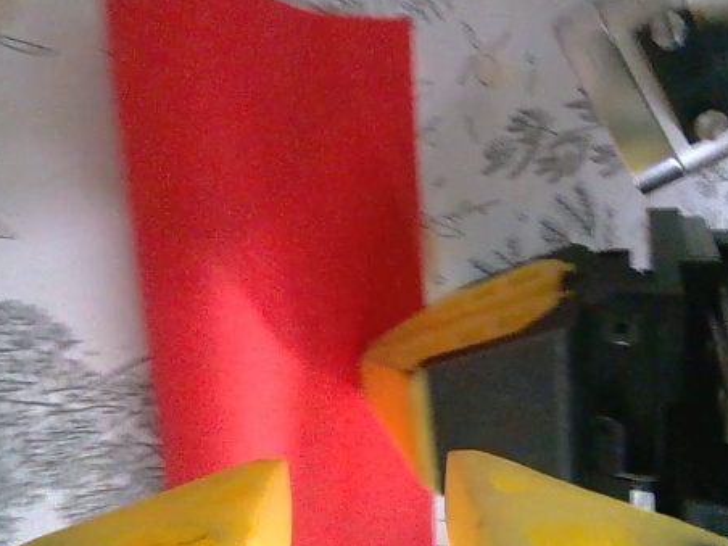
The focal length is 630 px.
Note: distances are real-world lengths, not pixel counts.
[request] Distance, the spot at pixel (339, 390) to the spot at pixel (488, 416)? Reply in plain English.
[reply] I get 2.0 in.
[request] How much distance lies between the spot at pixel (226, 190) and the spot at pixel (253, 440), point to point? Reply in plain English.
[reply] Somewhere around 2.7 in.
[request] Find the distance between the spot at pixel (226, 190) and the camera. Reply in plain English.
[reply] Maybe 6.0 in.
[request] What's the range from the camera to the spot at pixel (339, 390)? Reply in plain English.
[reply] I'd say 7.1 in.
[request] Say how far the spot at pixel (190, 84) is from the spot at pixel (285, 219). Reply in plain English.
[reply] Around 1.6 in.
[request] Please tell me the depth of the spot at pixel (285, 219) as seen from the camera. Reply in plain English.
[reply] 6.4 in.
[request] How far off is the spot at pixel (253, 440) from whoever took this picture? Reply in plain English.
[reply] Looks like 6.7 in.
[request] What is the range offset of the spot at pixel (405, 18) behind the spot at pixel (488, 416)? Reply in plain English.
[reply] The spot at pixel (405, 18) sits 1.1 in further back.
